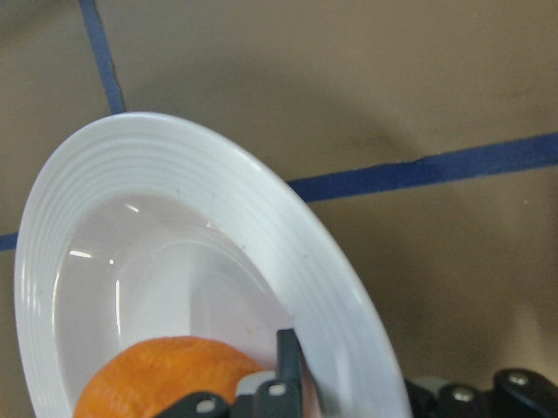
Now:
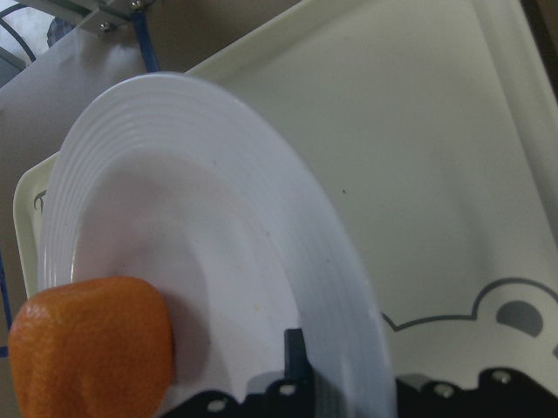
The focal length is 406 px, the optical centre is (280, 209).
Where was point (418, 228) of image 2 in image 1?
out of view
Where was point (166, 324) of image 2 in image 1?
out of view
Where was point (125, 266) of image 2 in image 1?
out of view
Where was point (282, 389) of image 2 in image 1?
on the gripper
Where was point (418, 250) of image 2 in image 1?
out of view
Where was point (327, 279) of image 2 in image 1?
moved
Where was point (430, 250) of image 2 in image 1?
out of view
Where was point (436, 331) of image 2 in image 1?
out of view
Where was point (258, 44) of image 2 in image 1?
out of view
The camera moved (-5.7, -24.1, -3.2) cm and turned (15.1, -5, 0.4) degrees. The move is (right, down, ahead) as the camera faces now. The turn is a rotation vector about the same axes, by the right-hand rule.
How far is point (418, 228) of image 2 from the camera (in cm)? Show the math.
Same point in image 1: out of view, so can't triangulate
Depth: about 18.6 cm
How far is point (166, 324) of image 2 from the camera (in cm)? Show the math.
Same point in image 1: out of view, so can't triangulate
Depth: about 20.3 cm
